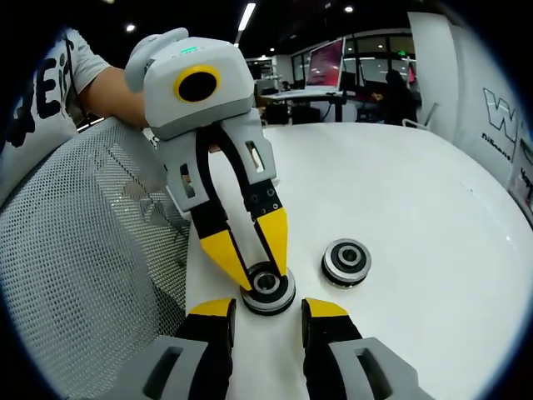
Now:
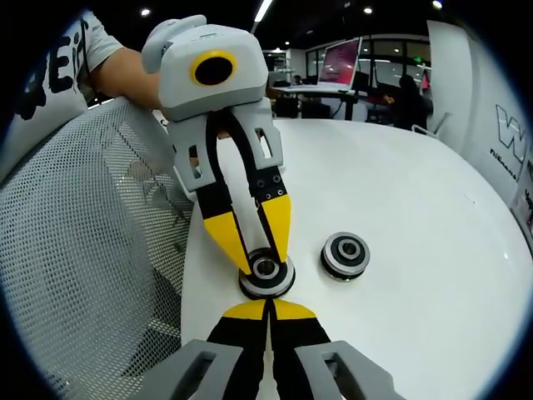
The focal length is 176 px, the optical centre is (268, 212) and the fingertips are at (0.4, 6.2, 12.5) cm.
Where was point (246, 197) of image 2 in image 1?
[241, 211]
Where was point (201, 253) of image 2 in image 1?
[202, 272]
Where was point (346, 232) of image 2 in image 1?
[345, 239]
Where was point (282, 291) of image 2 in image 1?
[284, 305]
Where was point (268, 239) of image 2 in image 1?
[267, 253]
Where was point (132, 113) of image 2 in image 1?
[123, 133]
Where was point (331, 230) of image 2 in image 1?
[330, 237]
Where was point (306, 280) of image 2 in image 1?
[308, 290]
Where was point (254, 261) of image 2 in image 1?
[254, 276]
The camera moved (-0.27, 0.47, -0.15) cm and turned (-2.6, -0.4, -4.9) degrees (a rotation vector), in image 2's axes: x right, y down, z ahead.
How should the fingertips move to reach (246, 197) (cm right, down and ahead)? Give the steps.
Same point in image 1: (241, 211)
Lens distortion: small
Without the rotation = (241, 211) rotated by (2.6, 0.4, 4.9) degrees = (243, 201)
Disparity in y = 201 - 197 = 4 px, too small to triangulate
Estimated depth ≈ 22.0 cm
Right of the camera = (x - centre x) * depth / focal length = (246 - 268) * 22.0 / 176 = -2.8 cm
Down from the camera = (y - centre y) * depth / focal length = (197 - 212) * 22.0 / 176 = -1.9 cm
Offset = (right, down, depth) - fingertips = (-2.8, -1.9, 22.0) - (0.4, 6.2, 12.5) = (-3.2, -8.1, 9.5) cm
Between the fingers? no
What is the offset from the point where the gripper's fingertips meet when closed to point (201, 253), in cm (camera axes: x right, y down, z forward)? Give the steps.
Same point in image 1: (202, 272)
Lens distortion: small
Without the rotation = (202, 272) rotated by (2.6, 0.4, 4.9) degrees = (200, 257)
Disparity in y = 257 - 253 = 4 px, too small to triangulate
Estimated depth ≈ 15.9 cm
Right of the camera ≈ -6.4 cm
Down from the camera ≈ 4.0 cm
Offset = (right, down, depth) - fingertips = (-6.4, 4.0, 15.9) - (0.4, 6.2, 12.5) = (-6.8, -2.2, 3.4) cm
Between the fingers? no
